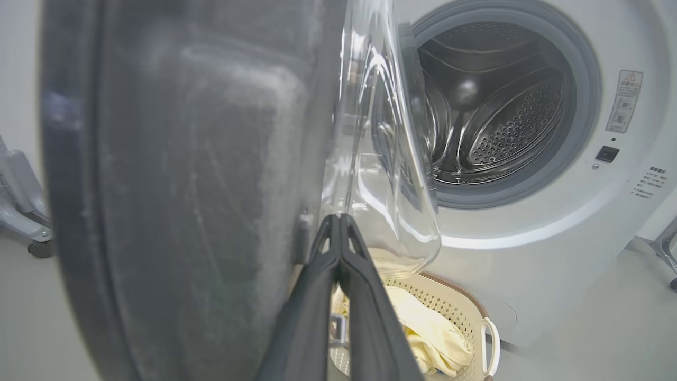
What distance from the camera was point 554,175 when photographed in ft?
1.291

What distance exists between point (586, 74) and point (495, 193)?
0.681 ft

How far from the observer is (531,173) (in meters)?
0.408

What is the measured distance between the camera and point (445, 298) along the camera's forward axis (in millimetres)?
547

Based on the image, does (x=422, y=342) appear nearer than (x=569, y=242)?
No

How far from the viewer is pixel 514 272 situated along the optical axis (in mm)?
474

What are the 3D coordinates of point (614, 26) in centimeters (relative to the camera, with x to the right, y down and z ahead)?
(33.8, -19.2, 29.4)

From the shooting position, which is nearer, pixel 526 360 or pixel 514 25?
pixel 514 25

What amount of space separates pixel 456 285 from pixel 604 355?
0.443 metres

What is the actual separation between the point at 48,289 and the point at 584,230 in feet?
3.518

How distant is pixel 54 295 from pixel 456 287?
34.82 inches

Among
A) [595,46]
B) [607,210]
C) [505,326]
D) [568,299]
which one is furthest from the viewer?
[505,326]

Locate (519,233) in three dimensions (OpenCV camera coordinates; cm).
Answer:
(32.3, 8.7, 45.4)

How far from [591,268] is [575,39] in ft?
1.172

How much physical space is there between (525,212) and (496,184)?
6.6cm

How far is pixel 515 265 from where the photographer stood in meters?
0.468

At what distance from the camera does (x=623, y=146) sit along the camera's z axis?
13.40 inches

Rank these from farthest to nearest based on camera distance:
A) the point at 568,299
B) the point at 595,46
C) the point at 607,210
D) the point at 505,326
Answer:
the point at 505,326 > the point at 568,299 > the point at 607,210 > the point at 595,46

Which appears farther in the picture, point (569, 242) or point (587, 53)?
point (569, 242)

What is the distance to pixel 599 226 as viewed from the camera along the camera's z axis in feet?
1.255

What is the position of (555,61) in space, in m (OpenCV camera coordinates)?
(0.295, -0.166, 0.339)

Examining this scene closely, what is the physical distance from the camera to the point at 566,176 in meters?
0.389

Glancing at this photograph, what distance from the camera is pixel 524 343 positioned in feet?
1.776
